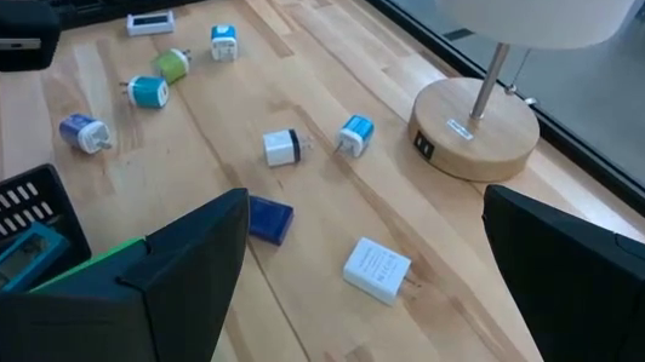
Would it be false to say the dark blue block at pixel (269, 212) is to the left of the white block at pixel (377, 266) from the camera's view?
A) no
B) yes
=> A) no
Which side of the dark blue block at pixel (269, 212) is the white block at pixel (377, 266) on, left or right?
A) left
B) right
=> B) right
